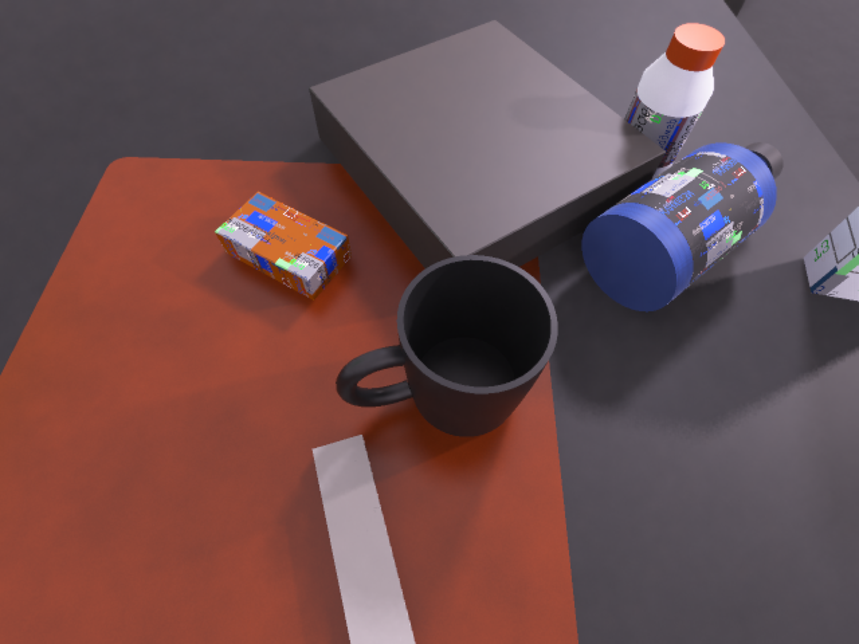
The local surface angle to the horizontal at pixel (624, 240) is 90 degrees.
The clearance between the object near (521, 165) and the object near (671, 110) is 0.6 cm.
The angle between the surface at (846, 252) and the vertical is 0 degrees.
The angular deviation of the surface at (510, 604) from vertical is 90 degrees.
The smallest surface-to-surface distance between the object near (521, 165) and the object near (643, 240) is 0.9 cm.
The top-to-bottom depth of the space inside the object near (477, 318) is 7.0 cm.
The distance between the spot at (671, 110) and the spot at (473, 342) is 20.2 cm.
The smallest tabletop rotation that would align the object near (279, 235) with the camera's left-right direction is 31 degrees.
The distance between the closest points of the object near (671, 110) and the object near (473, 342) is 17.9 cm.
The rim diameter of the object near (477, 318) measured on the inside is 6.7 cm.
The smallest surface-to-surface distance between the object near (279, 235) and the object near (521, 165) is 3.6 cm.
